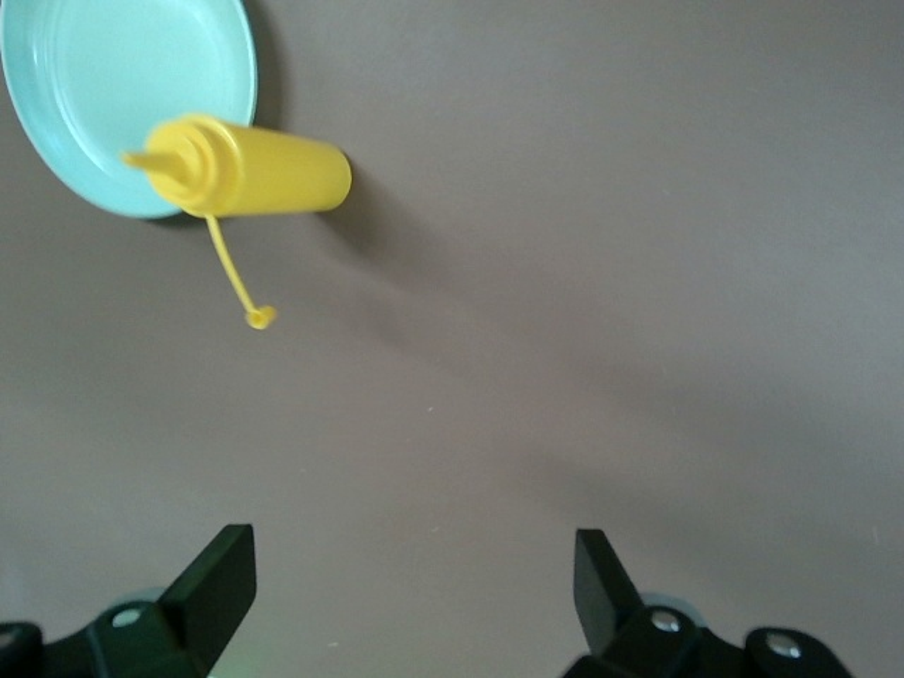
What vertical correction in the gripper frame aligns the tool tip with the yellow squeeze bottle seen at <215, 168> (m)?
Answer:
Up: 0.128 m.
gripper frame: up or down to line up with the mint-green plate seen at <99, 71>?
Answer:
Up.
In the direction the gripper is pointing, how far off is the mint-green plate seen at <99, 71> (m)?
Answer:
0.263 m.
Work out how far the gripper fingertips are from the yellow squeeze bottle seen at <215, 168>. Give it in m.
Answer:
0.190 m.
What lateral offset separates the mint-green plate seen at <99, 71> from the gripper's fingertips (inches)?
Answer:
Left: 9.7 in.
